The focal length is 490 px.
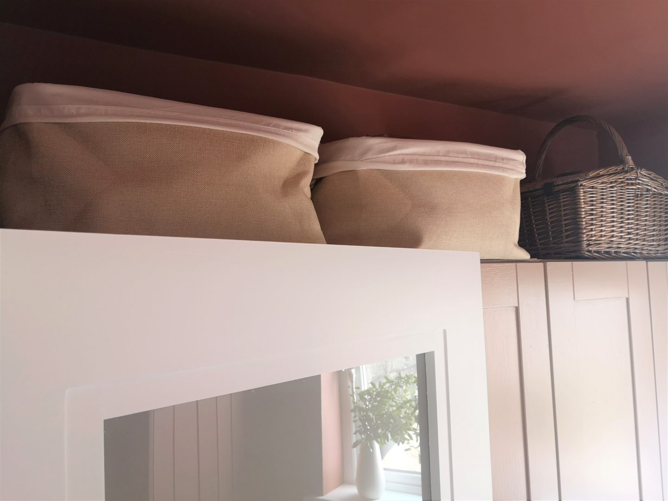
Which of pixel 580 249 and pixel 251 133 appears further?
pixel 580 249

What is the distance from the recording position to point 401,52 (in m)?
0.90

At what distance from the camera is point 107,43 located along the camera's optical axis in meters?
0.78

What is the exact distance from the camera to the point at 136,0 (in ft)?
2.23

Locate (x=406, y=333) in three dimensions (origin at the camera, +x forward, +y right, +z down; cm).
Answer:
(60, 9, 10)

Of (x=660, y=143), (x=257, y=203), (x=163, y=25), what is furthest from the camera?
(x=660, y=143)

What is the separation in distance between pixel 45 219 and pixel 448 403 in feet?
1.70

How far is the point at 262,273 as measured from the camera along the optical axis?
439mm

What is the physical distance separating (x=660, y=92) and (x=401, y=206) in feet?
2.83

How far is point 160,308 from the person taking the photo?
1.20ft

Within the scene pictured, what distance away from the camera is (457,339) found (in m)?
0.68

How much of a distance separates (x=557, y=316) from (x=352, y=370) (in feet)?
1.71

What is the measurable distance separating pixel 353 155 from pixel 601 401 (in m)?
0.68

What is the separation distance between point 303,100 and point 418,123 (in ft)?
1.03

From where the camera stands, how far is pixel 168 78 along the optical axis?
2.75ft

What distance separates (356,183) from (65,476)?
0.54 meters

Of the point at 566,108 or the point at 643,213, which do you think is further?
the point at 566,108

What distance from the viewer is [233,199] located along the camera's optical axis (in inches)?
22.4

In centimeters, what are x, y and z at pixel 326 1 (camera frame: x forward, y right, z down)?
(71, -1, -36)

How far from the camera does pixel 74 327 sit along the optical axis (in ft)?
1.04

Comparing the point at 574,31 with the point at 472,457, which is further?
the point at 574,31

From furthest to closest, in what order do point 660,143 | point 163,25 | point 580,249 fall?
point 660,143 > point 580,249 > point 163,25

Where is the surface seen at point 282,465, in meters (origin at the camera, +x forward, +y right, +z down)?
(0.48, -0.05, 0.21)
